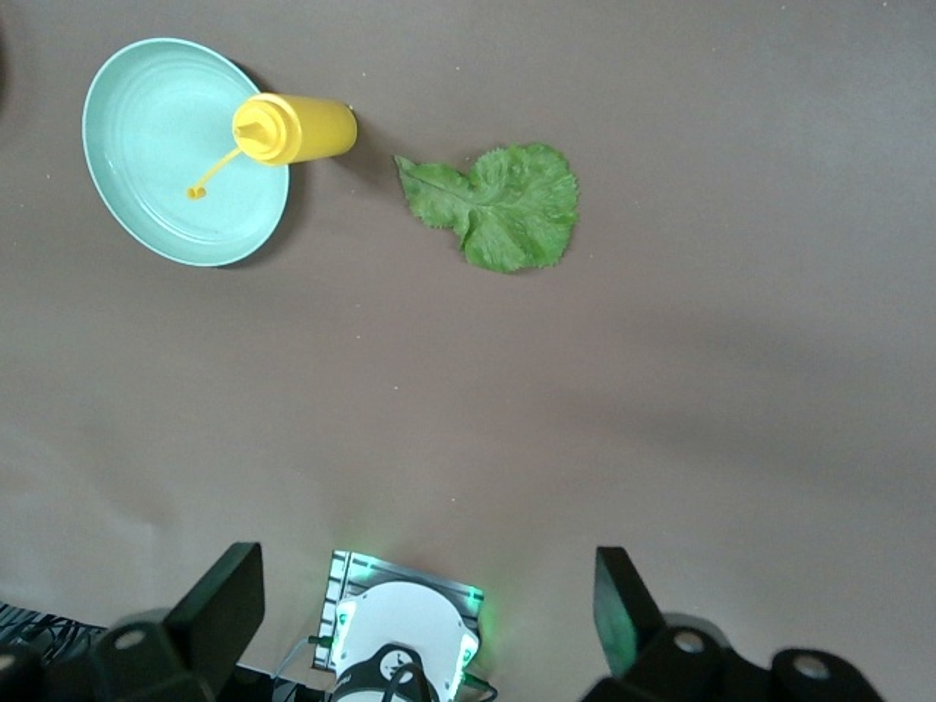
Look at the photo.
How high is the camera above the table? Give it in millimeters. 529
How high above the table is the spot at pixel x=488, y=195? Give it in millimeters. 16
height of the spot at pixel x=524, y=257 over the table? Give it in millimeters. 16
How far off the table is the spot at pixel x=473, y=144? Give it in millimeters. 0
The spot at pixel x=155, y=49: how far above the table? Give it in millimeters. 20
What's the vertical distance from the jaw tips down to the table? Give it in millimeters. 403
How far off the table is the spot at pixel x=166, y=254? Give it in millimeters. 25
